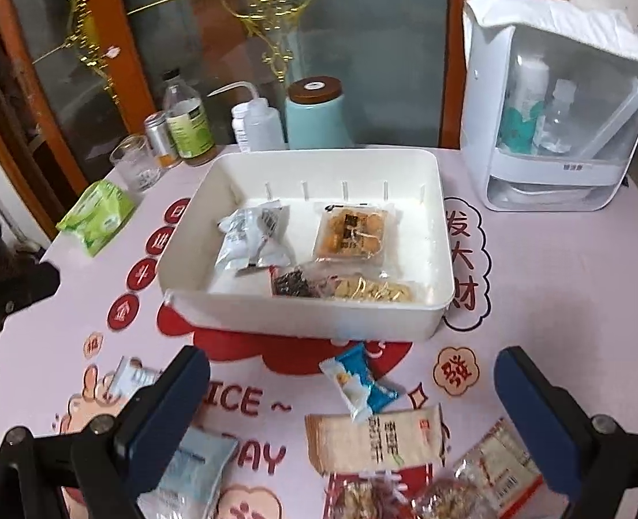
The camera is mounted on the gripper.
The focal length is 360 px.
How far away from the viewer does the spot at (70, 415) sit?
34.1 cm
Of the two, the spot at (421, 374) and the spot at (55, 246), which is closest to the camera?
The spot at (421, 374)
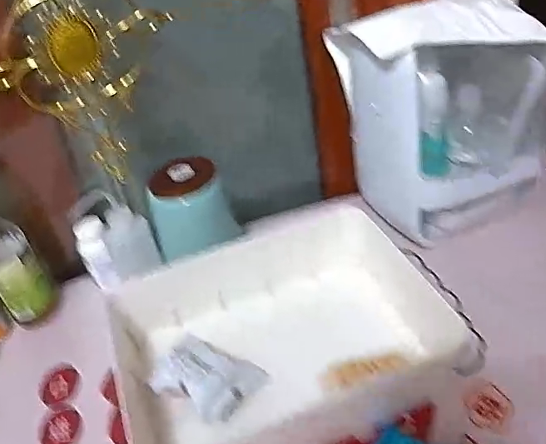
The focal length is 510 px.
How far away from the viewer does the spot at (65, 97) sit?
61.3 cm
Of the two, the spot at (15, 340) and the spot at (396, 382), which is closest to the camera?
The spot at (396, 382)
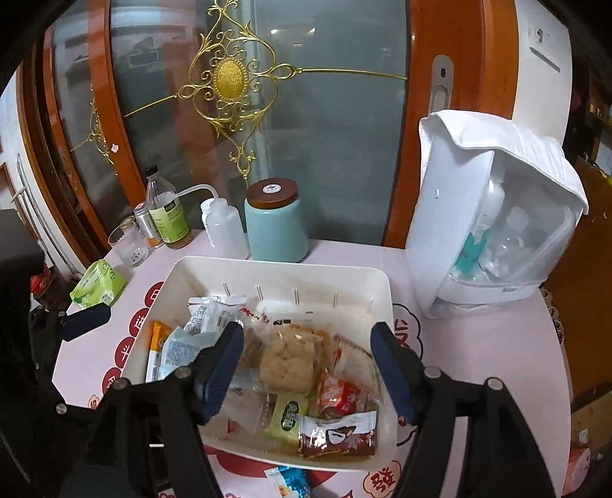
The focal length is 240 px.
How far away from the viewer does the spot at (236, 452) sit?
15.4 cm
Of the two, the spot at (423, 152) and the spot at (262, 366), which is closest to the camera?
The spot at (262, 366)
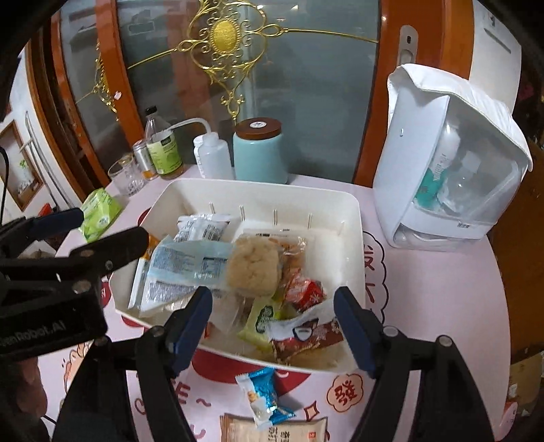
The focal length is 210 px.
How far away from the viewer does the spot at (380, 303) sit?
26.9 cm
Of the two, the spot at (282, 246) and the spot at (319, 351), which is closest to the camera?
The spot at (319, 351)
